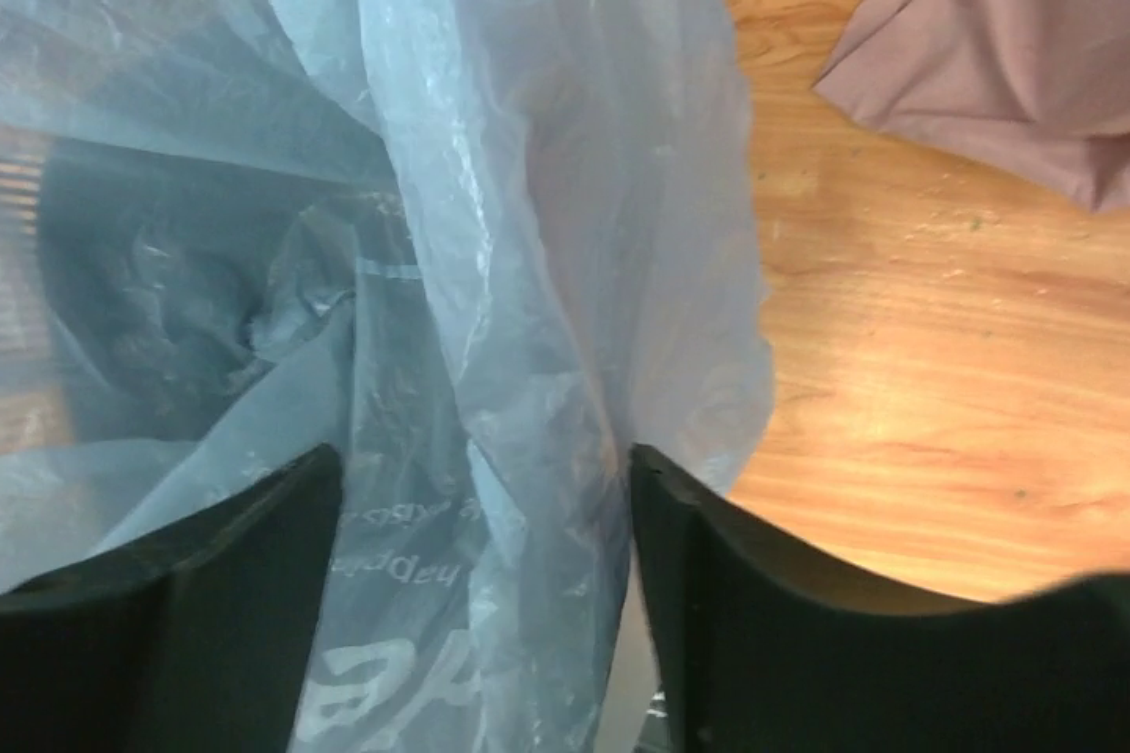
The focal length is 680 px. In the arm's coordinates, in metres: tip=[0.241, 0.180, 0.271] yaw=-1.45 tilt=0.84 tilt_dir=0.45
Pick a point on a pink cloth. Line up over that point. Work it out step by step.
Pink cloth: at (1033, 85)
Going straight down, the gripper lands at: (654, 372)
Error right in the picture ≈ 0.157 m
Error up in the picture ≈ 0.125 m
Picture right, in the arm's axes = (cos(yaw), sin(yaw)) = (cos(-1.45), sin(-1.45)) = (0.121, -0.993)
Picture up, in the arm's axes = (-sin(yaw), cos(yaw)) = (0.993, 0.121)
Move = error right · picture right + error up · picture up = 0.157 · (0.121, -0.993) + 0.125 · (0.993, 0.121) = (0.143, -0.141) m
Goal = tip + move = (0.241, 0.180) + (0.143, -0.141) = (0.384, 0.039) m
Length of the move = √(0.143² + (-0.141)²) = 0.201 m
Lined up before moving (within 0.02 m)? 0.201 ≥ 0.02, so no
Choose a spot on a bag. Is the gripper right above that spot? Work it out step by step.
Bag: at (104, 145)
Going straight down, the gripper lands at: (654, 372)
Error right in the picture ≈ -0.152 m
Error up in the picture ≈ 0.090 m
Picture right, in the arm's axes = (cos(yaw), sin(yaw)) = (cos(-1.45), sin(-1.45)) = (0.121, -0.993)
Picture up, in the arm's axes = (-sin(yaw), cos(yaw)) = (0.993, 0.121)
Move = error right · picture right + error up · picture up = -0.152 · (0.121, -0.993) + 0.090 · (0.993, 0.121) = (0.071, 0.162) m
Goal = tip + move = (0.241, 0.180) + (0.071, 0.162) = (0.312, 0.342) m
Length of the move = √(0.071² + 0.162²) = 0.177 m
Lined up (within 0.02 m)? 0.177 ≥ 0.02, so no
